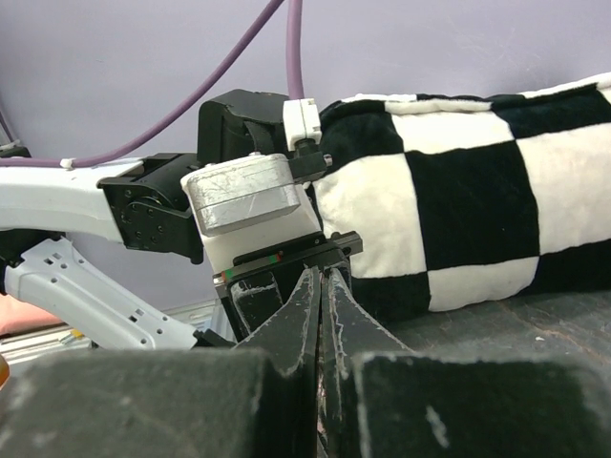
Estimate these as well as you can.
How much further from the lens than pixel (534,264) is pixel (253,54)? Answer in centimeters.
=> 8
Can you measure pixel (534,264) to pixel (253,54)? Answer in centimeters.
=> 49
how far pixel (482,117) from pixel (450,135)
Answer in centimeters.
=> 6
